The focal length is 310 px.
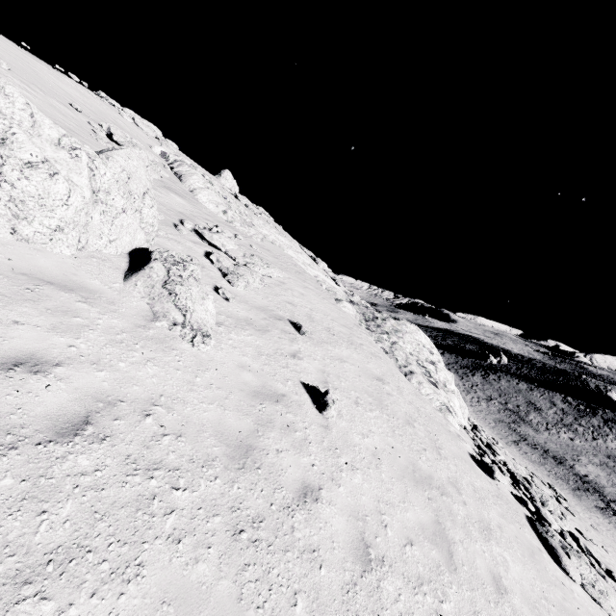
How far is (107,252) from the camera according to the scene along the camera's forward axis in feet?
23.5

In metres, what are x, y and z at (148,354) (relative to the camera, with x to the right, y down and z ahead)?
(-2.73, 0.80, 5.27)

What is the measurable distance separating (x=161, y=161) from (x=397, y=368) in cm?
1912

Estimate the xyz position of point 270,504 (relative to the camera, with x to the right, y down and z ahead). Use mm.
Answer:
(-508, 2696, 4219)

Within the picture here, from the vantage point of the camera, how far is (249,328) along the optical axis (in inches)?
330

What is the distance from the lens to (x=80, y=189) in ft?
19.9

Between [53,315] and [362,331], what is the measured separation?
44.2 ft

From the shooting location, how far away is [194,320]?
6.70 m

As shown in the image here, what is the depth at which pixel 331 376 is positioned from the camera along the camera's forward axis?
8969mm

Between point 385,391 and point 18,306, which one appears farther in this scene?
point 385,391

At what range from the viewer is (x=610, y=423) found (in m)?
54.2

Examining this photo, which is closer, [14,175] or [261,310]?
[14,175]

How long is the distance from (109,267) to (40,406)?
3.99 m

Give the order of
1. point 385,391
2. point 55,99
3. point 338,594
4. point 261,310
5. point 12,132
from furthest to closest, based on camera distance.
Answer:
point 55,99 → point 385,391 → point 261,310 → point 12,132 → point 338,594

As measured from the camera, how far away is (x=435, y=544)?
5.57m

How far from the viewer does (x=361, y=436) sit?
7.20 meters

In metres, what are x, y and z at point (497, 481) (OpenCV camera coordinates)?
(6.87, 6.31, 11.18)

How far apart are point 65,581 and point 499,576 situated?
7243mm

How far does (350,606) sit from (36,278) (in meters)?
6.66

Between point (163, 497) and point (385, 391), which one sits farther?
point (385, 391)

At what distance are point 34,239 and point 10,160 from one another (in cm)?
133

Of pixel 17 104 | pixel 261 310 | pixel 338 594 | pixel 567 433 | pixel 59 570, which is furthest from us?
pixel 567 433

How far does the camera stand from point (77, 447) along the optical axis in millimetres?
3414
